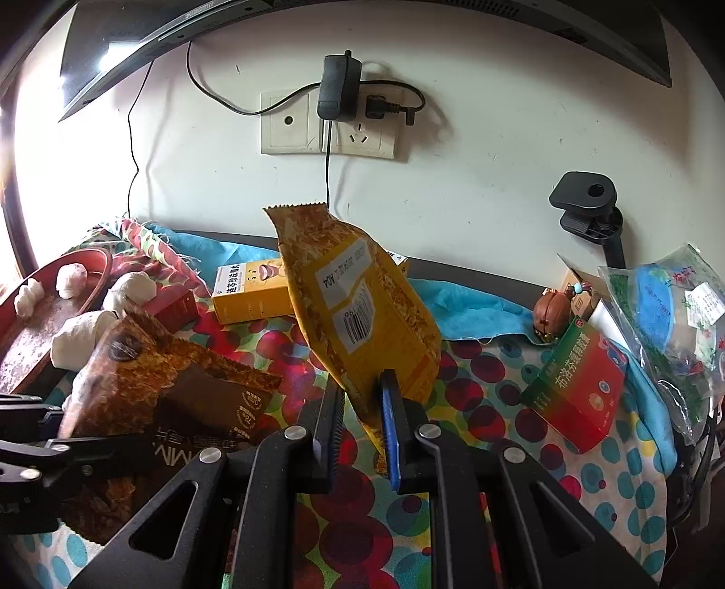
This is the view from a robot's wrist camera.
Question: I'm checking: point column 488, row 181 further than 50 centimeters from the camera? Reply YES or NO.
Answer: NO.

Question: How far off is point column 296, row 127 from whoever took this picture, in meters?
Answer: 0.271 meters.

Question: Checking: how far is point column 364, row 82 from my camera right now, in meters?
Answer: 0.227 meters.

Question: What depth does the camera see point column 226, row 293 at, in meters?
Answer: 0.205 meters.

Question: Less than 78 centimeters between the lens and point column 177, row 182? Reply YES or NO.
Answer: YES.

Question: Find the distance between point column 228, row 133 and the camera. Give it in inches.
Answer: 11.5 inches.

